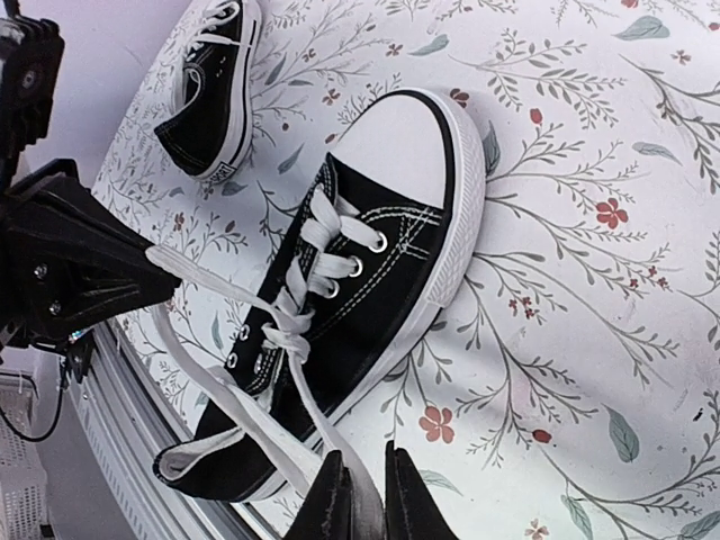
What's the distance from my viewpoint to pixel (93, 359)? [cm] Number only.
38.2
Can you tell how far pixel (506, 240) is from the camera? [cm] Number only.
16.6
For this image, determine the depth of pixel (188, 343). [cm] Number only.
27.4
